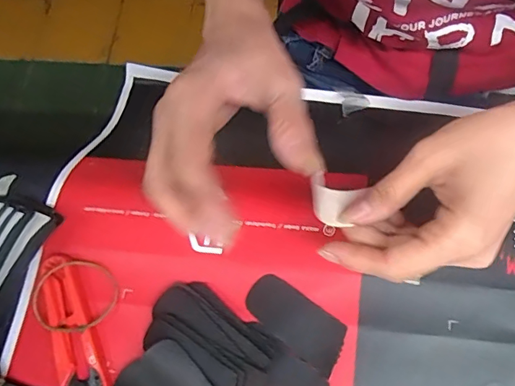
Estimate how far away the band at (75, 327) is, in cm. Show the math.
Endpoints: (32, 295), (120, 295)
True size ≈ 5.9 cm
Size in pixels = 120 - 32 = 88 px
Focal length ≈ 480 px
Depth = focal length · true size / size in pixels = 480 · 5.9 / 88 = 32.2 cm
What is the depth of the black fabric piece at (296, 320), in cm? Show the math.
Endpoints: (249, 291), (339, 357)
True size ≈ 7.4 cm
Size in pixels = √((339 - 249)² + (357 - 291)²) = 112 px
Depth = focal length · true size / size in pixels = 480 · 7.4 / 112 = 31.7 cm
